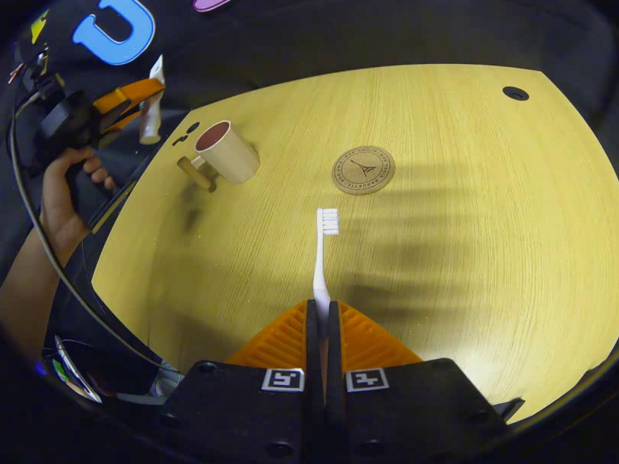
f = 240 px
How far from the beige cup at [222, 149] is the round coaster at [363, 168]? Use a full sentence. A string stretched from the round coaster at [363, 168] to the beige cup at [222, 149] would measure 0.224 metres.
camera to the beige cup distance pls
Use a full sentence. The scene depth at the beige cup is 0.366 metres.
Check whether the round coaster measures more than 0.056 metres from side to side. yes
